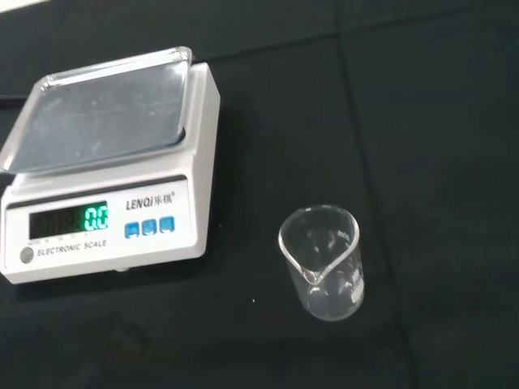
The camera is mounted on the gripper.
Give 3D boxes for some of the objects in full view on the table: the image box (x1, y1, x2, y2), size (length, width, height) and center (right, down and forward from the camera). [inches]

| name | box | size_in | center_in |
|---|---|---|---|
| clear glass beaker | [278, 205, 364, 321] | [2.1, 2.1, 3.0] | [1.9, 2.0, 13.9] |

